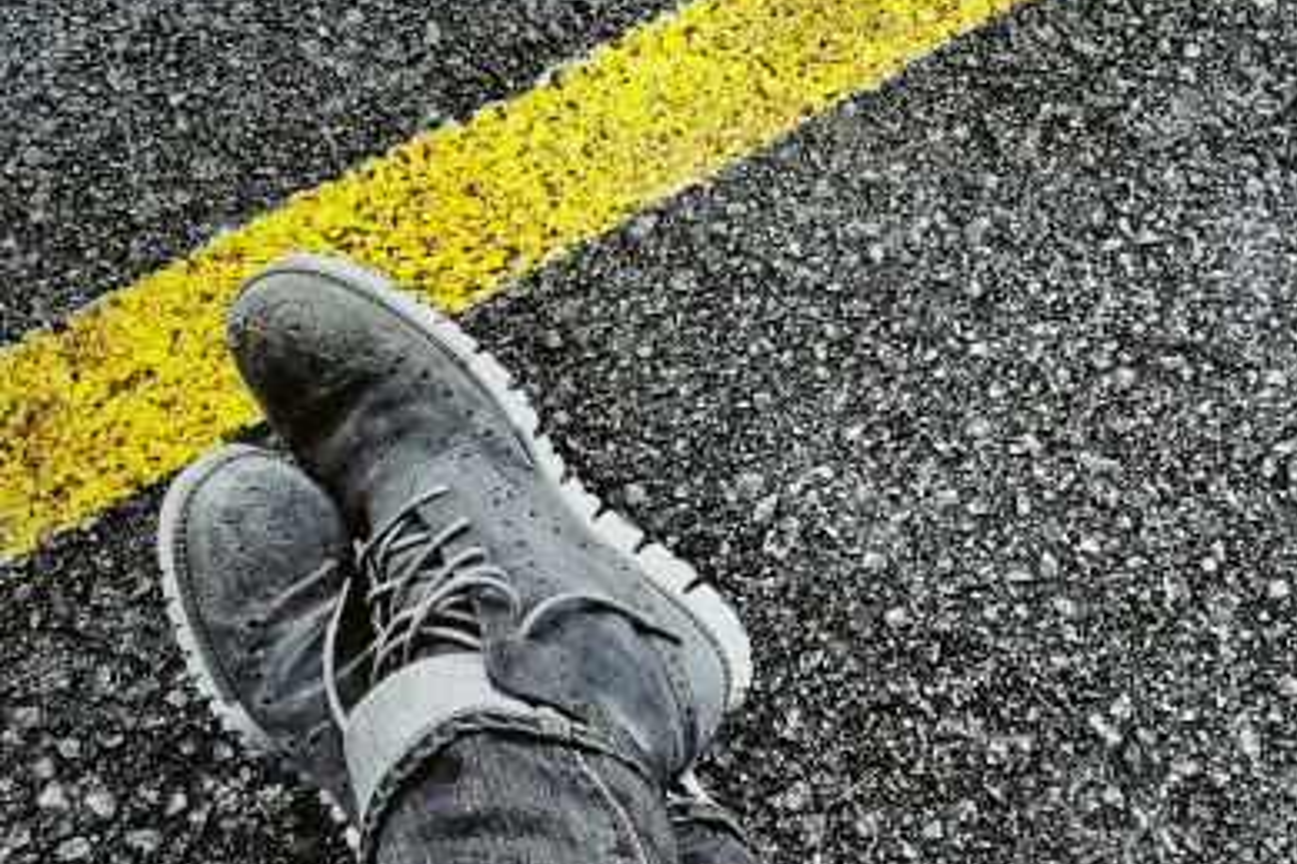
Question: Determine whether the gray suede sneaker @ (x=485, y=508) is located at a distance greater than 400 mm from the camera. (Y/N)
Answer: Y

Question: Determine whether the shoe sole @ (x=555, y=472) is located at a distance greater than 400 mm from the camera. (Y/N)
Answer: Y

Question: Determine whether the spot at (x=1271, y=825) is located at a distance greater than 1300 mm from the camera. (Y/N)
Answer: N

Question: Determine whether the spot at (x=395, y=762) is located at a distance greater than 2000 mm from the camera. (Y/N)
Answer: N

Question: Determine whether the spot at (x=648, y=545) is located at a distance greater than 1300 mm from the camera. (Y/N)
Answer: N

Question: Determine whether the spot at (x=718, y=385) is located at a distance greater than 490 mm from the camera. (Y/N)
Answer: Y

